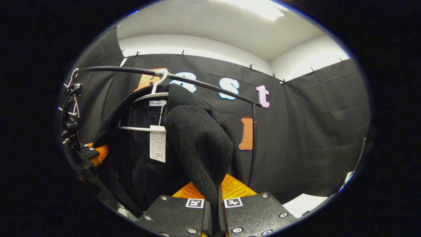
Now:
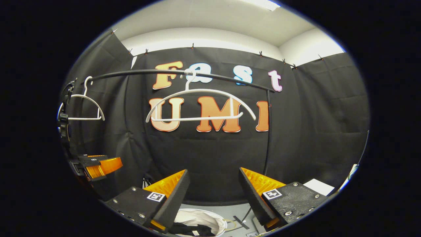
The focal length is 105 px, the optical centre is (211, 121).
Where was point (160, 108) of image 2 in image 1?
hidden
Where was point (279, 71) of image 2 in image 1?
[268, 86]
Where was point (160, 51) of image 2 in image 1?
[150, 56]
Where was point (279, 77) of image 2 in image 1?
[267, 92]
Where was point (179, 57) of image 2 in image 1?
[166, 63]
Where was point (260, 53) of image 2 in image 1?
[249, 66]
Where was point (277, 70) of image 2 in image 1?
[266, 85]
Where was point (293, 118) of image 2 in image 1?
[279, 135]
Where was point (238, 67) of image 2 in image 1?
[225, 80]
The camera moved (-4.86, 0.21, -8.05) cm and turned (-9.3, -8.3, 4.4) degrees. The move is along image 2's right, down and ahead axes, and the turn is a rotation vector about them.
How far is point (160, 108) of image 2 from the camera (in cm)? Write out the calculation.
Same point in image 1: hidden, so can't triangulate
Depth ~ 80.9 cm
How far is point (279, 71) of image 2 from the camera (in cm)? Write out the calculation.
Same point in image 1: (268, 86)
Lens distortion: too large to triangulate
Depth ~ 92.3 cm
